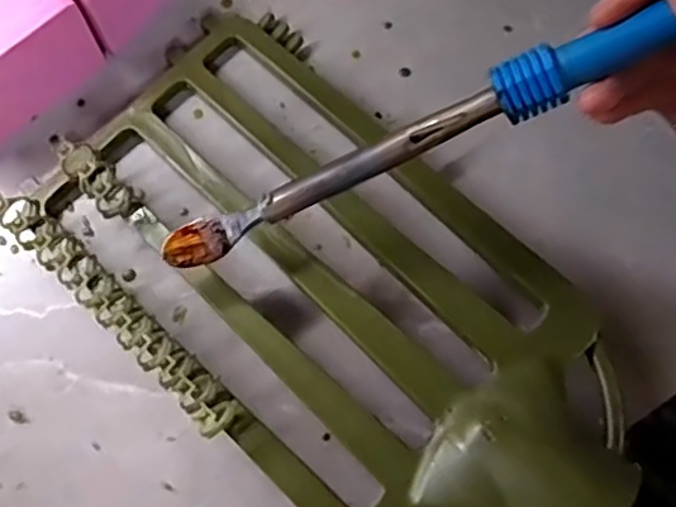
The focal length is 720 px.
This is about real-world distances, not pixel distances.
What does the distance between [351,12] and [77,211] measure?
0.210 m

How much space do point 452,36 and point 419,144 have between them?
161mm

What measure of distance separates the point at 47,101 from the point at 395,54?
0.704ft

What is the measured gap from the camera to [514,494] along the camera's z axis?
33.2cm

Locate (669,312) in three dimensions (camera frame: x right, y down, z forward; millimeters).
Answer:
(184, 33, 415)

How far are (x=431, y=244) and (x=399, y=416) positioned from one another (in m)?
0.099

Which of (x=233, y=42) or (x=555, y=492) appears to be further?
(x=233, y=42)

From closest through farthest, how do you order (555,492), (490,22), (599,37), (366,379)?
1. (599,37)
2. (555,492)
3. (366,379)
4. (490,22)

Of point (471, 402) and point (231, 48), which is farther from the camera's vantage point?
point (231, 48)

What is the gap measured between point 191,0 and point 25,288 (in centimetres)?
20.7

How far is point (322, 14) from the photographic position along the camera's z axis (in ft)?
1.484

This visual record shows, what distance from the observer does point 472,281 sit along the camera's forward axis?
41.0 centimetres

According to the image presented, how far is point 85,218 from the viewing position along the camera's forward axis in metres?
0.411

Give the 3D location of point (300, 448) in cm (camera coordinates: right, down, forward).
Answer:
(-2.1, 10.7, 39.1)

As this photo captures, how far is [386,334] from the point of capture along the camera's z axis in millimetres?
372

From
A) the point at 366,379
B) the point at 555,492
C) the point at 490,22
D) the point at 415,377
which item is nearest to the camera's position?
the point at 555,492

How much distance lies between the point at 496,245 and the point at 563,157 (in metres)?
0.080

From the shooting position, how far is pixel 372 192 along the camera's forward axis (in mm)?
419

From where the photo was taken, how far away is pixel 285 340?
14.54 inches

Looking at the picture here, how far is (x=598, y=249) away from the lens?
1.393ft

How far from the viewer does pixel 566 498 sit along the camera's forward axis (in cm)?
32.7

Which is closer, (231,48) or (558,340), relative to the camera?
(558,340)

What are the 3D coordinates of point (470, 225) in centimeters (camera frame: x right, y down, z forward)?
(7.0, -1.5, 38.9)
